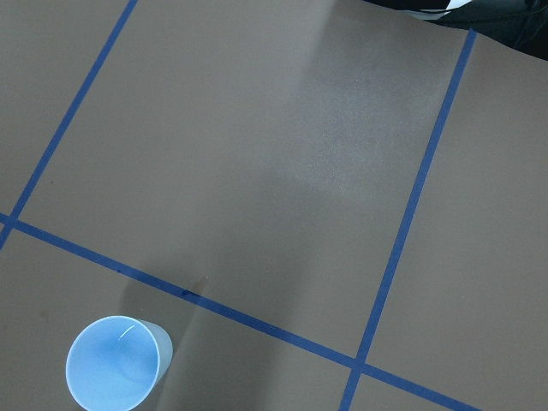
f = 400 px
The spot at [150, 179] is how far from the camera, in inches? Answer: Somewhere near 17.2 in.
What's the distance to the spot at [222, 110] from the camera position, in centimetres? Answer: The depth is 45.3 cm.
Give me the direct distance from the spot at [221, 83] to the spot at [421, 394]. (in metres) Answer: I'd say 0.393 m.
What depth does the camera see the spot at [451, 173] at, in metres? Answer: Maybe 0.432 m.
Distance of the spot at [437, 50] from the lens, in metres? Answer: Estimated at 0.463 m.
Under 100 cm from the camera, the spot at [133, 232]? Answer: yes
